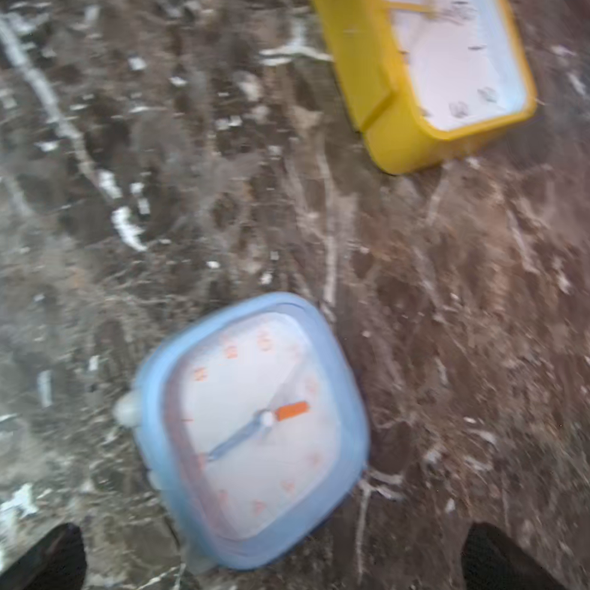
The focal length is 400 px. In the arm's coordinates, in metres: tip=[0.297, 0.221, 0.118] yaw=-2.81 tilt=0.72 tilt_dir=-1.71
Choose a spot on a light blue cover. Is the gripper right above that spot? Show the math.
Light blue cover: at (238, 554)
Where the gripper would land: (208, 479)
Offset right in the image ≈ 0.011 m
Offset up in the image ≈ -0.024 m
Image right, in the arm's axes = (cos(yaw), sin(yaw)) = (cos(-2.81), sin(-2.81)) = (-0.946, -0.326)
Image up, in the arm's axes = (-sin(yaw), cos(yaw)) = (0.326, -0.946)
Move = offset right × image right + offset up × image up = 0.011 × (-0.946, -0.326) + (-0.024) × (0.326, -0.946) = (-0.018, 0.019) m
Target = tip + move = (0.297, 0.221) + (-0.018, 0.019) = (0.279, 0.240) m
Length of the move = √((-0.018)² + 0.019²) = 0.026 m
Lined up (within 0.02 m)? 0.026 ≥ 0.02, so no
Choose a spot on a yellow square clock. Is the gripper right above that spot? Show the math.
Yellow square clock: at (421, 38)
Where the gripper would land: (208, 479)
Offset right in the image ≈ 0.117 m
Offset up in the image ≈ 0.221 m
Image right, in the arm's axes = (cos(yaw), sin(yaw)) = (cos(-2.81), sin(-2.81)) = (-0.946, -0.326)
Image up, in the arm's axes = (-sin(yaw), cos(yaw)) = (0.326, -0.946)
Move = offset right × image right + offset up × image up = 0.117 × (-0.946, -0.326) + 0.221 × (0.326, -0.946) = (-0.039, -0.247) m
Target = tip + move = (0.297, 0.221) + (-0.039, -0.247) = (0.258, -0.026) m
Length of the move = √((-0.039)² + (-0.247)²) = 0.250 m
Lined up (within 0.02 m)? 0.250 ≥ 0.02, so no
